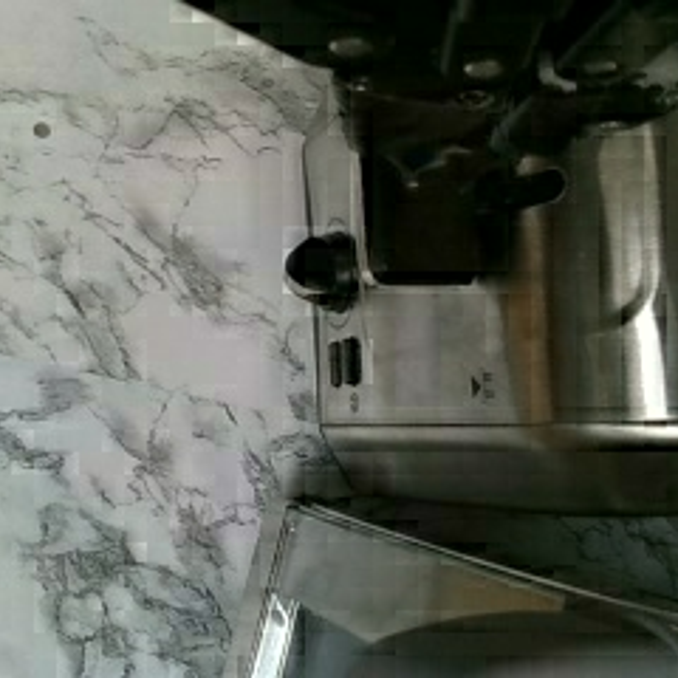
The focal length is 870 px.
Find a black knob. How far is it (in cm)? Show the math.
Position in the image: (323, 261)
Opposite edges: (322, 235), (322, 306)
Span in pixels = 306 − 235 = 71 px
Actual span ≈ 2.4 cm
Depth = focal length × actual span ÷ span in pixels = 870 × 2.4 ÷ 71 = 29.4 cm
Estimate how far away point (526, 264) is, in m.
0.202
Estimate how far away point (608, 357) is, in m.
0.192
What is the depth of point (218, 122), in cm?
35.1
